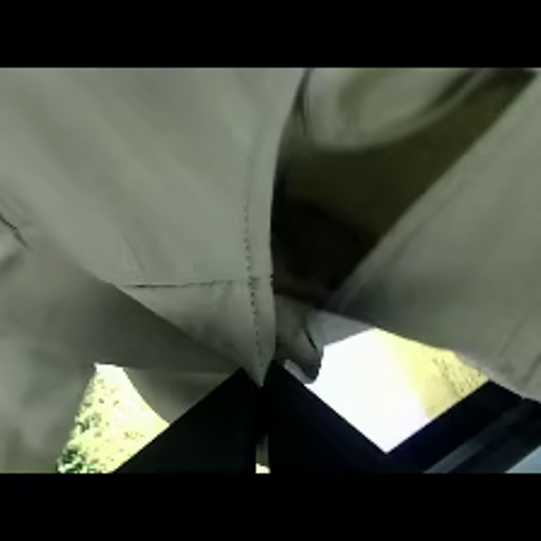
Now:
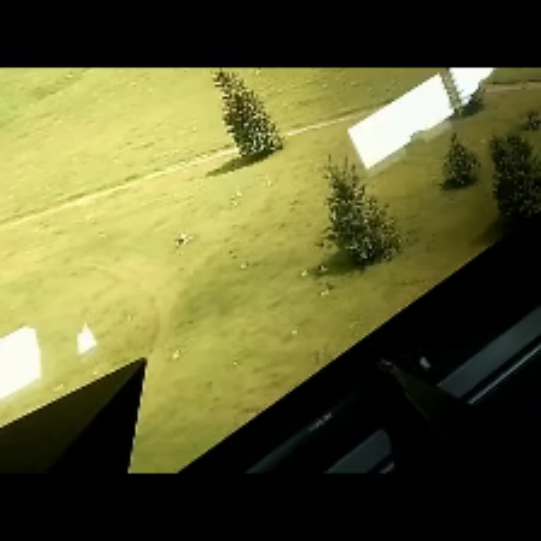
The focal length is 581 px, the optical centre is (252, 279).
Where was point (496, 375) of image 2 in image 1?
out of view
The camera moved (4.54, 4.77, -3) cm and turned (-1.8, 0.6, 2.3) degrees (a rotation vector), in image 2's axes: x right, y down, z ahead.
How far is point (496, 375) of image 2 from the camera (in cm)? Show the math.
Same point in image 1: out of view, so can't triangulate
Estimated depth ~ 52.1 cm
